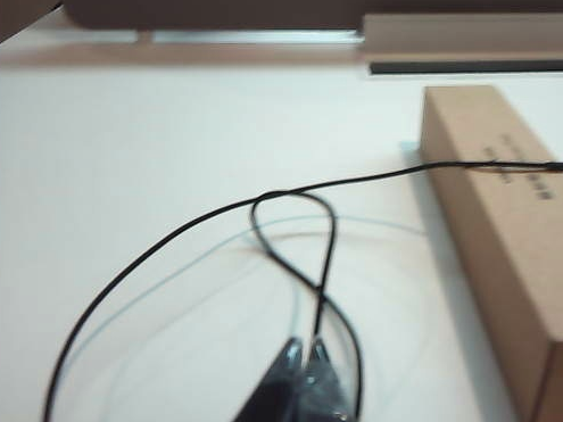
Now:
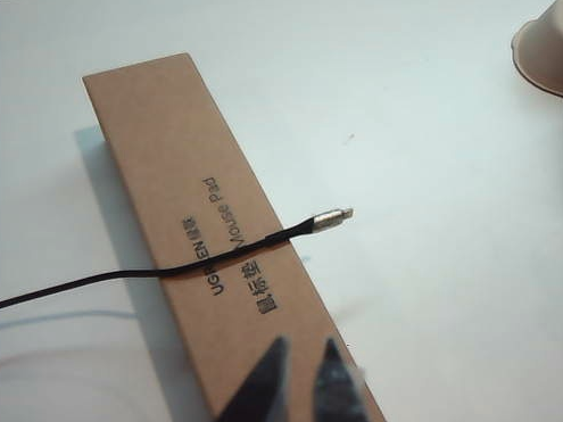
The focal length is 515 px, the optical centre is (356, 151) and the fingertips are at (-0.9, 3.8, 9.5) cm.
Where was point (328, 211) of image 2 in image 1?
out of view
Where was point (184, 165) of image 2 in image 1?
[488, 126]
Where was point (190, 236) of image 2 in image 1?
[488, 154]
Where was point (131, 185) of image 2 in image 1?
[449, 128]
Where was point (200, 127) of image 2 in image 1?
[501, 113]
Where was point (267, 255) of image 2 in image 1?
[548, 175]
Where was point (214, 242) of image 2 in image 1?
[506, 160]
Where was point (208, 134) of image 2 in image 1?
[506, 117]
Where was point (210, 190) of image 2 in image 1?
[506, 139]
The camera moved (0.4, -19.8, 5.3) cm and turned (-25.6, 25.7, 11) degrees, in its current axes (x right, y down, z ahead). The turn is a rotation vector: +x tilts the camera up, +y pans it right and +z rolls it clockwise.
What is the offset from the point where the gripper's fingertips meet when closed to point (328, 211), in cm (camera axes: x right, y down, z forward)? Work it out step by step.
Match in image 1: out of view, so can't triangulate
Estimated depth ≈ 28.4 cm
Right of the camera = (x - centre x) × depth / focal length = (328 - 356) × 28.4 / 515 = -1.5 cm
Down from the camera = (y - centre y) × depth / focal length = (211 - 151) × 28.4 / 515 = 3.3 cm
From the fingertips = (right, down, depth) - fingertips = (-1.5, 3.3, 28.4) - (-0.9, 3.8, 9.5) = (-0.6, -0.5, 18.9) cm
Is that point where the fingertips would close? no
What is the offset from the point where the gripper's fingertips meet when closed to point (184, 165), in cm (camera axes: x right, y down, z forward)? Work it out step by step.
Match in image 1: (488, 126)
Lens distortion: small
Corrected for the turn = (488, 126) rotated by (25.6, -25.7, -11) degrees = (219, -134)
Parallax in y = -134 - 165 = -299 px
Pixels from centre = -134 - 151 = -285 px
Depth = (focal length × move down - pixels from centre × move ahead) / parallax = (515 × (-19.8) - (-285) × 5.3) / (-299) = (-10197 - (-1510.5)) / (-299) = -8686.5 / (-299) = 29.1 cm
Right of the camera = (x - centre x) × depth / focal length = (184 - 356) × 29.1 / 515 = -9.7 cm
Down from the camera = (y - centre y) × depth / focal length = (165 - 151) × 29.1 / 515 = 0.8 cm
From the fingertips = (right, down, depth) - fingertips = (-9.7, 0.8, 29.1) - (-0.9, 3.8, 9.5) = (-8.8, -3.0, 19.6) cm
Is that point where the fingertips would close? no
